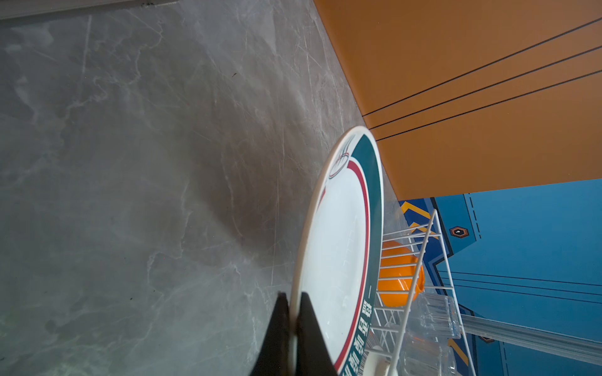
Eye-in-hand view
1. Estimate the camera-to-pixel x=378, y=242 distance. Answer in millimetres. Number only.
225
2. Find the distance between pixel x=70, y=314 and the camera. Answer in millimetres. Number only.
131
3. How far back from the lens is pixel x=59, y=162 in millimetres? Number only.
137
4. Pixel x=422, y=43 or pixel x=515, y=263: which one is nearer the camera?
pixel x=422, y=43
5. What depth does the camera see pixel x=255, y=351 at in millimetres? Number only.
216
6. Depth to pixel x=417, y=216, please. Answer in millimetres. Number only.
648
